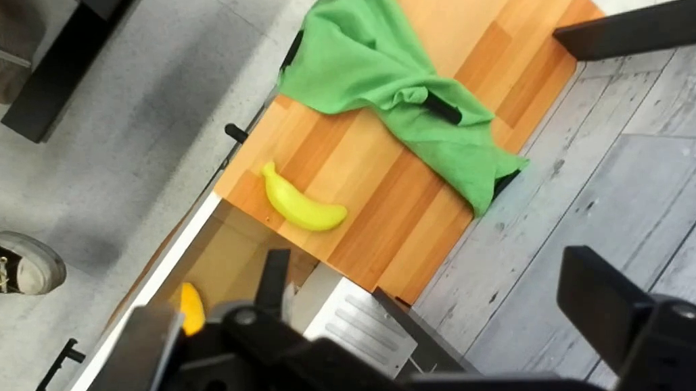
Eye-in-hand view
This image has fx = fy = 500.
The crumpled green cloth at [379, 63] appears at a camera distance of 18.0in.
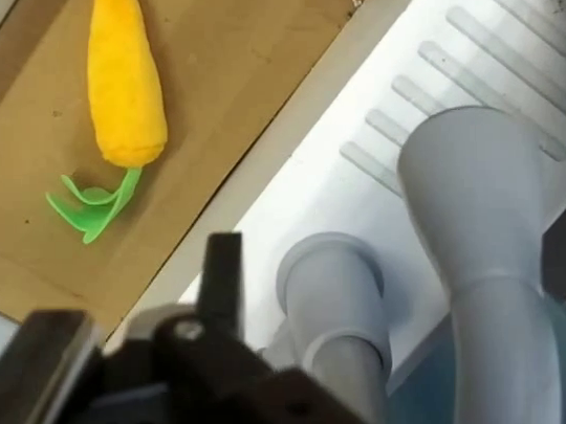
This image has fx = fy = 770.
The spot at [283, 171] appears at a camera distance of 13.5in.
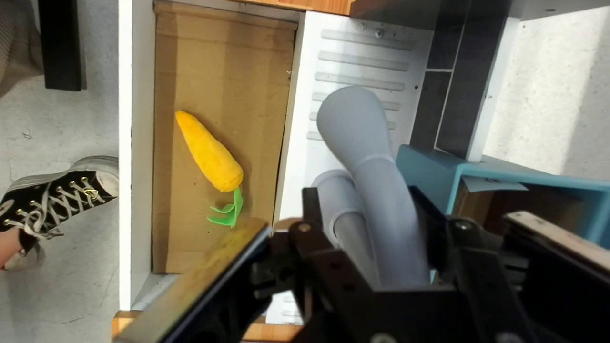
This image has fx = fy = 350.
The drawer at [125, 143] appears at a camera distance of 13.1in.
